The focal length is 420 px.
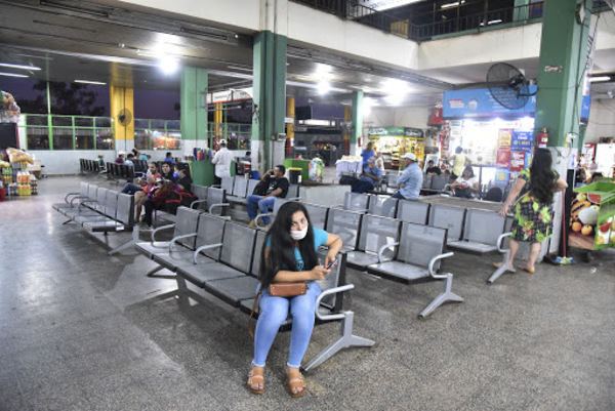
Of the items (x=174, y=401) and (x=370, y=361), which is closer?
(x=174, y=401)

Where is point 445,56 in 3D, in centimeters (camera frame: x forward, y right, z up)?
(1482, 483, 520)

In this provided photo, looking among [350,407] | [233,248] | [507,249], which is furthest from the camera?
[507,249]

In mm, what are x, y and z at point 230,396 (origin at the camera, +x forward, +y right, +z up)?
(2801, -512, -1262)

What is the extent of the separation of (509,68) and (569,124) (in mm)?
1343

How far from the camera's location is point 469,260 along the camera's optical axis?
21.2 feet

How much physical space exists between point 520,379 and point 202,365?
2.35 m

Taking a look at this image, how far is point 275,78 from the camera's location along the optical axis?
36.9 ft

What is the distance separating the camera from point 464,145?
13.5 m

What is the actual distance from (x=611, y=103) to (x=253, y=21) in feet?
68.4

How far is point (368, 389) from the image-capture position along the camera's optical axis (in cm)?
291

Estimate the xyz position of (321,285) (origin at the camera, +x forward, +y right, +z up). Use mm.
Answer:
(4676, 153, -883)

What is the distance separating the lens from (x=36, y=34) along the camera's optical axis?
435 inches

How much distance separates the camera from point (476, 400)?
2.83 meters

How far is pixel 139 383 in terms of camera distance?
291 cm

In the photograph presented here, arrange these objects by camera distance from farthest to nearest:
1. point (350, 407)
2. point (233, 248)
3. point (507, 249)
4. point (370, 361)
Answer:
1. point (507, 249)
2. point (233, 248)
3. point (370, 361)
4. point (350, 407)

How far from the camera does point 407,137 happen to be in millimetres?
26578

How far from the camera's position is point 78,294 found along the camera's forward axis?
463 centimetres

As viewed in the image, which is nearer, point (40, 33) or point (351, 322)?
point (351, 322)

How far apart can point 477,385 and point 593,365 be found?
1.11 meters

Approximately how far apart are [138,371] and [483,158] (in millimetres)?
12359

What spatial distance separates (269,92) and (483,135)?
6764 mm
